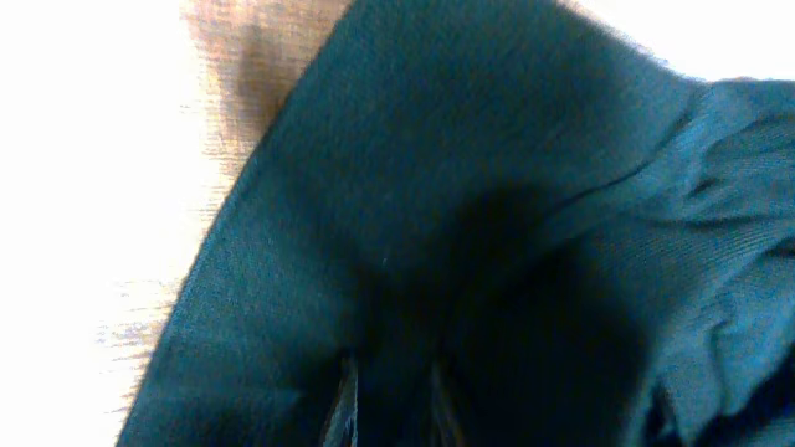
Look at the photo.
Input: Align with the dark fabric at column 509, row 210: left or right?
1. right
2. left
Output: 1
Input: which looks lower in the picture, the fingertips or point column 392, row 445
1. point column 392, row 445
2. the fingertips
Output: 1
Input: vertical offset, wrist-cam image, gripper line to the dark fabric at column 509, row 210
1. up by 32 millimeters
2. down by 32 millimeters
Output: 1
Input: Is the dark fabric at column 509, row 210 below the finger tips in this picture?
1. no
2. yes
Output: 1
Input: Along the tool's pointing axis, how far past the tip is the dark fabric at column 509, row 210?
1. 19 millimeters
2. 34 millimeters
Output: 1
